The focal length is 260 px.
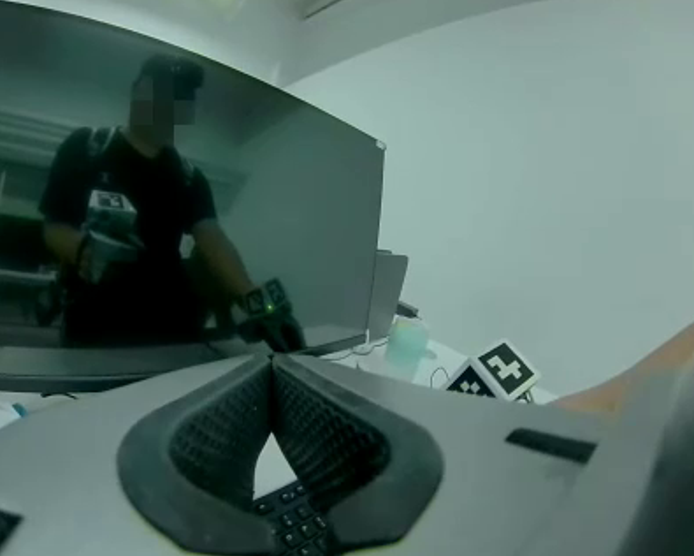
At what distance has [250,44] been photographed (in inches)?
89.21

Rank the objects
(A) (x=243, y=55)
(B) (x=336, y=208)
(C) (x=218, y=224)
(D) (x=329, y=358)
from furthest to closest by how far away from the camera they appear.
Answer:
(A) (x=243, y=55) > (D) (x=329, y=358) > (B) (x=336, y=208) > (C) (x=218, y=224)

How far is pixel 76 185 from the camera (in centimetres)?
13.7

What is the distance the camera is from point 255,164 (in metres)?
0.275

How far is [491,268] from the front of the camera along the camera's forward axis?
1.455m

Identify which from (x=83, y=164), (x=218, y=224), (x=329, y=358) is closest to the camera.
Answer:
(x=83, y=164)

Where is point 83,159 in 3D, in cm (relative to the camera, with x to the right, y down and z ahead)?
(-21.7, -9.3, 13.6)

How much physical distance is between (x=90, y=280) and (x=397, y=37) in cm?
262.9

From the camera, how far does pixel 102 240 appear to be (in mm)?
166

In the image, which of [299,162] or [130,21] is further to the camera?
[130,21]

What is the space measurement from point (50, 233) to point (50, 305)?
64 millimetres

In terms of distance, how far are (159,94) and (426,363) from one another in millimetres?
798

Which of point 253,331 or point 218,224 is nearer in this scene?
point 218,224

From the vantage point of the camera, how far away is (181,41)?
1727 millimetres

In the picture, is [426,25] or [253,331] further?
[426,25]

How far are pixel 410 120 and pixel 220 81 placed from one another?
1842mm

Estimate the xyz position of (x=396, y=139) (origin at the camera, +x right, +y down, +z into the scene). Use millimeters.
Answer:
(395, -972, 1799)

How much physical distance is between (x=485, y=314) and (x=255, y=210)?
1494mm

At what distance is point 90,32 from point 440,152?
1.814 m

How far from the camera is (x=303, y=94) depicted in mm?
2439

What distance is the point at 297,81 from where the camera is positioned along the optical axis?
2512 mm

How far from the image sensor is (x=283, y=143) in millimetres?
301

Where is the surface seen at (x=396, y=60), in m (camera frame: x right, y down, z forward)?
(0.503, -1.699, 1.764)
